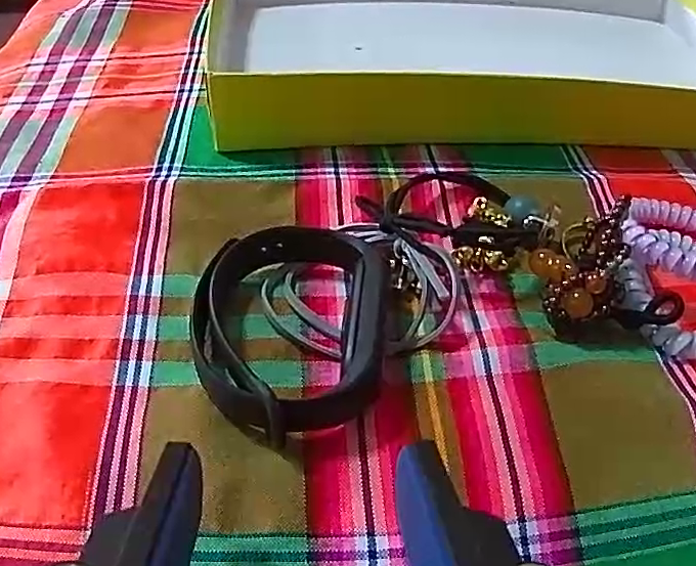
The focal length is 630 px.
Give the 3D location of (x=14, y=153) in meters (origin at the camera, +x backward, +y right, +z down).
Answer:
(-0.233, -0.138, -0.055)

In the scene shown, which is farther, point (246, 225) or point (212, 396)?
point (246, 225)

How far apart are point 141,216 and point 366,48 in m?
0.149

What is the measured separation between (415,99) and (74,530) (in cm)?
18.1

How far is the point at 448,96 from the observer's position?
22.4 centimetres

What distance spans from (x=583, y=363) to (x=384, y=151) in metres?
0.112

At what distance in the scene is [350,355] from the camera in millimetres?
154

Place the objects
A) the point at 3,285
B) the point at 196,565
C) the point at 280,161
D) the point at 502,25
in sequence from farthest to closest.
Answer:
the point at 502,25 → the point at 280,161 → the point at 3,285 → the point at 196,565

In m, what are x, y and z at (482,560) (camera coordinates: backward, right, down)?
(-0.083, 0.020, 0.040)

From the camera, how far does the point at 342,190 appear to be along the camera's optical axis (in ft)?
0.715

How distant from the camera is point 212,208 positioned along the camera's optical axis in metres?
0.210

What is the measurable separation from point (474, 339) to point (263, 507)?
77 mm

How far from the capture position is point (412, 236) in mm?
191

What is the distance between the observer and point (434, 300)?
7.22 inches

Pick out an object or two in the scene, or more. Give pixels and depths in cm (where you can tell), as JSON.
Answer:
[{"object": "bed", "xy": [60, 309], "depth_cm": 17.9}, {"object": "black band", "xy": [286, 331]}]

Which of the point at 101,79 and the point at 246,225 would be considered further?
the point at 101,79

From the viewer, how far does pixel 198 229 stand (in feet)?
0.670

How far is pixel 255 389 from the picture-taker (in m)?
0.151
